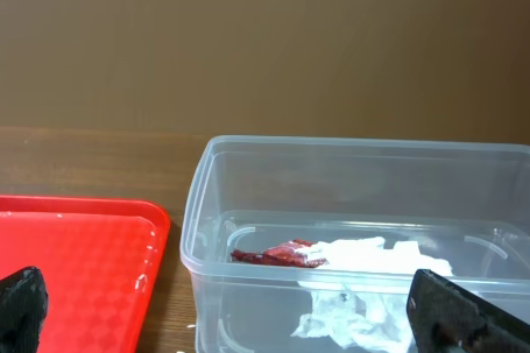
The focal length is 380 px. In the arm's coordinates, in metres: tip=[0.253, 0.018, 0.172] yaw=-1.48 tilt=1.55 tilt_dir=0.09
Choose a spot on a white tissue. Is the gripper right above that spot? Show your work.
White tissue: pixel (355, 316)
Going straight down, the gripper lands: below the image
Gap right in the image: about 0.096 m
Gap up in the image: about 0.127 m
Image right, in the arm's axes = (cos(yaw), sin(yaw)) = (cos(-1.48), sin(-1.48)) = (0.091, -0.996)
Image up, in the arm's axes = (-sin(yaw), cos(yaw)) = (0.996, 0.091)
Move = gap right * image right + gap up * image up = 0.096 * (0.091, -0.996) + 0.127 * (0.996, 0.091) = (0.135, -0.084) m
Goal = tip + move = (0.253, 0.018) + (0.135, -0.084) = (0.388, -0.066) m
Length of the move = sqrt(0.135^2 + (-0.084)^2) = 0.159 m
Lined up (within 0.02 m)? 0.159 >= 0.02, so no
